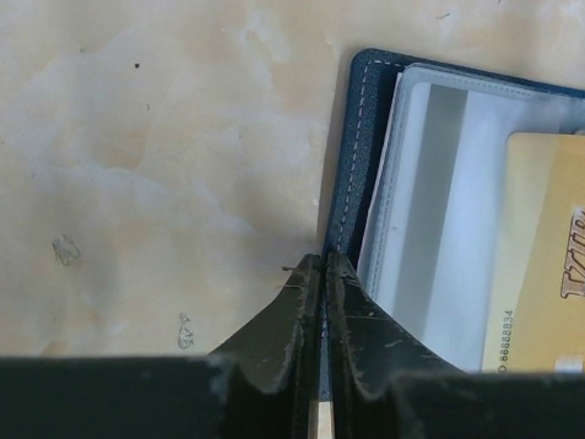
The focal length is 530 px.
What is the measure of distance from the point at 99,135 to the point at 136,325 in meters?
0.051

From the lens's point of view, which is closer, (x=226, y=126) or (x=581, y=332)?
(x=226, y=126)

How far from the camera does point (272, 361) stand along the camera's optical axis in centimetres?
7.8

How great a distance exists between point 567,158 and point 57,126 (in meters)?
0.139

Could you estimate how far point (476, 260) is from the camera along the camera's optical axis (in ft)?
0.514

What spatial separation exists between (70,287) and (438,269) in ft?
0.331

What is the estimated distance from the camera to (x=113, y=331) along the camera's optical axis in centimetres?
14.4

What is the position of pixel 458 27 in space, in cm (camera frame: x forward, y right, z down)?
(14.6, 4.7, -5.5)

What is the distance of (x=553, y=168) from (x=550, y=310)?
0.148 ft

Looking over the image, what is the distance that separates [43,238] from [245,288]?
0.053m

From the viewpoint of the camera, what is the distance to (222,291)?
5.86 inches

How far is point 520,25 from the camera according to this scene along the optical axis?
5.92 inches

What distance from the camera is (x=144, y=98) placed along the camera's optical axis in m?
0.132

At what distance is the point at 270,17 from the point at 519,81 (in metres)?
0.076

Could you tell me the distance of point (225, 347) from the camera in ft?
0.278

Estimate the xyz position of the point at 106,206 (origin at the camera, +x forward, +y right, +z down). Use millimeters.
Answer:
(136, -47, -3)

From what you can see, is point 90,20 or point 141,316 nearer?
point 90,20

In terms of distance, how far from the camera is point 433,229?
0.496ft

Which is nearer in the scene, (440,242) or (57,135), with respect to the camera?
(57,135)

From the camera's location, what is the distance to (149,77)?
13.1cm

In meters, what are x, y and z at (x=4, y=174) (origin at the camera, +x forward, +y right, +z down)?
(0.129, -0.068, -0.011)
